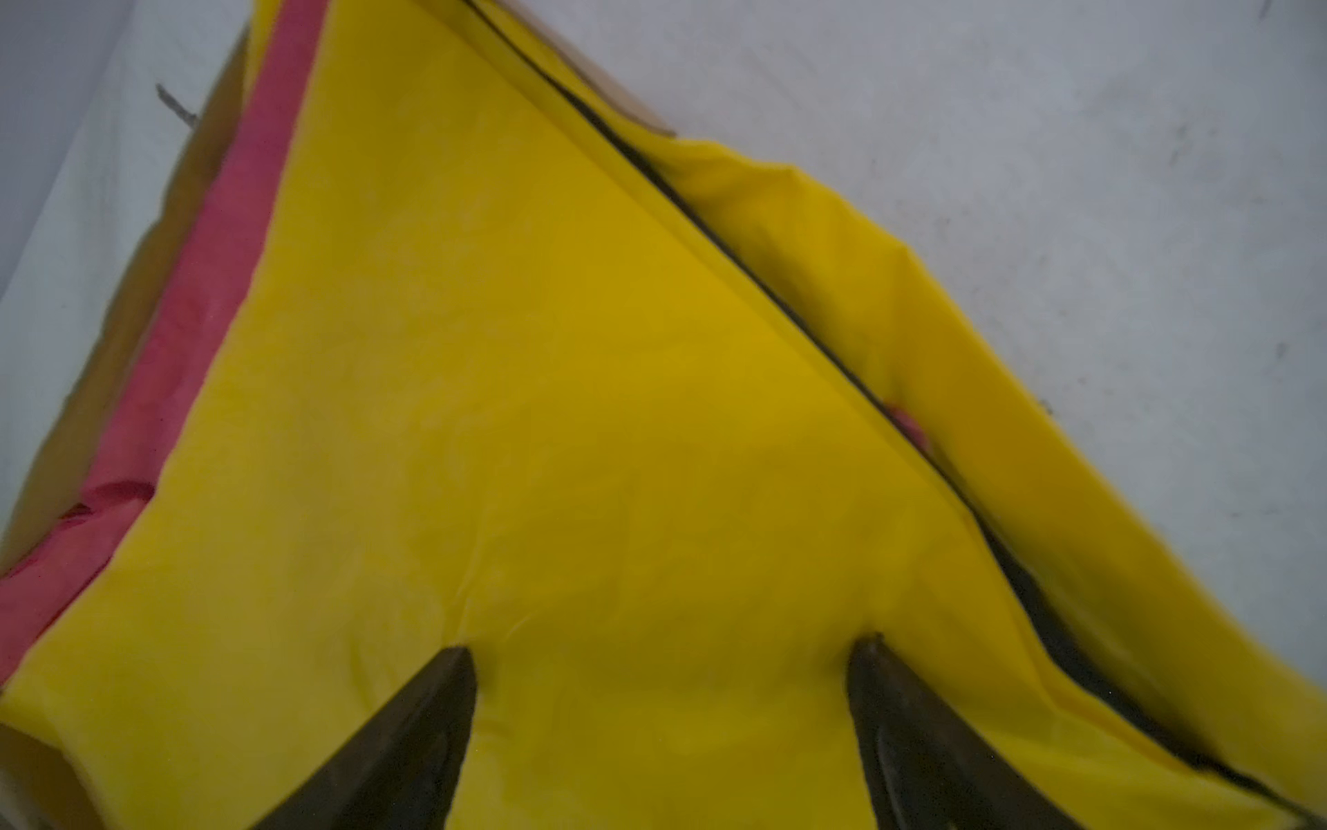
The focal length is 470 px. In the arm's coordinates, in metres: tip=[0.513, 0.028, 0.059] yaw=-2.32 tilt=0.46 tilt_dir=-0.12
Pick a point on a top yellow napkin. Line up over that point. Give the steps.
Top yellow napkin: pixel (575, 361)
Going straight down, the gripper lands at: (650, 666)
Offset right in the image ≈ -0.011 m
Offset up in the image ≈ 0.058 m
Image right, in the arm's axes = (cos(yaw), sin(yaw)) = (cos(-2.32), sin(-2.32)) = (-0.681, -0.732)
Image up, in the arm's axes = (-sin(yaw), cos(yaw)) = (0.732, -0.681)
Move = offset right * image right + offset up * image up = -0.011 * (-0.681, -0.732) + 0.058 * (0.732, -0.681) = (0.050, -0.031) m
Target = tip + move = (0.513, 0.028) + (0.050, -0.031) = (0.563, -0.003) m
Length of the move = sqrt(0.050^2 + (-0.031)^2) = 0.059 m
Lined up before the move (within 0.02 m)? 0.059 >= 0.02, so no
